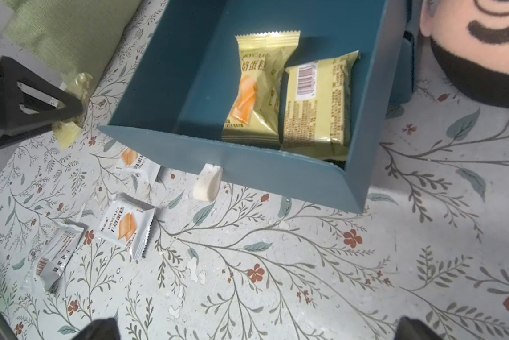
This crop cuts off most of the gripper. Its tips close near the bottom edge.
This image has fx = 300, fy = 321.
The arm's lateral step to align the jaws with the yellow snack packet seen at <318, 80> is 4.2 cm right.
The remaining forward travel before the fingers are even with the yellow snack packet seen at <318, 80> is 15.3 cm.
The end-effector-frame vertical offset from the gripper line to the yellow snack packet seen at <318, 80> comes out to 4.5 cm up.
